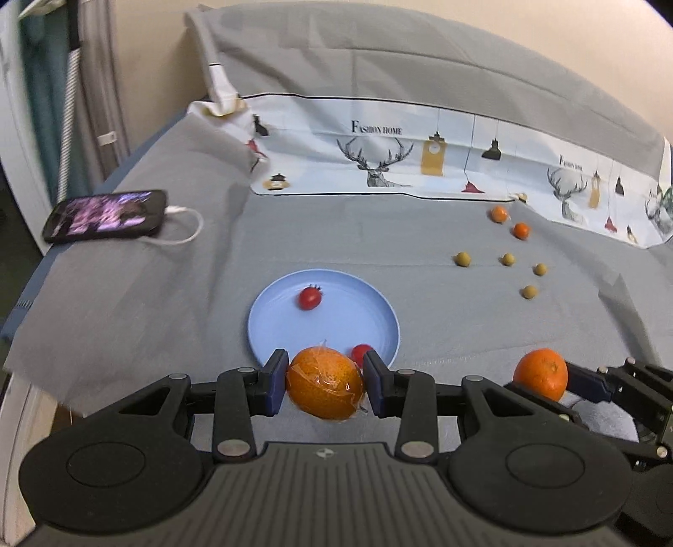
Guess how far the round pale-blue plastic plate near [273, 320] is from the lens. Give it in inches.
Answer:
around 16.7 inches
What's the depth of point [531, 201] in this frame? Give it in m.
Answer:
around 0.711 meters
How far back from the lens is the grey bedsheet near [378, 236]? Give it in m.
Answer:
around 0.586 meters
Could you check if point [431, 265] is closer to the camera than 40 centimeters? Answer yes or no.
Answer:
no
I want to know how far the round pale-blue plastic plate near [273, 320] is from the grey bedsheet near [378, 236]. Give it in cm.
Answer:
around 27.3 centimeters
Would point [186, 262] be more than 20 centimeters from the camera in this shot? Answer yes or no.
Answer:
yes
